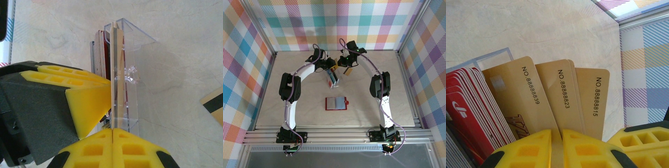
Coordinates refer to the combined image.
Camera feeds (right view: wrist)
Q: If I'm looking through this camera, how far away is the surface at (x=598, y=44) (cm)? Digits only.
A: 41.7
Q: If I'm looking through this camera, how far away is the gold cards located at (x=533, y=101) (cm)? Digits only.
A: 8.7
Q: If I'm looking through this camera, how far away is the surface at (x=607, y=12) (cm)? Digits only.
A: 49.7
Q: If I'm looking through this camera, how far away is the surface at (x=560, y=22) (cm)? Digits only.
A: 28.4
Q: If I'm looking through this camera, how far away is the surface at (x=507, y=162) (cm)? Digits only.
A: 5.5
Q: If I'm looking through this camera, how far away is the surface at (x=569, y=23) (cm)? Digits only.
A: 30.9
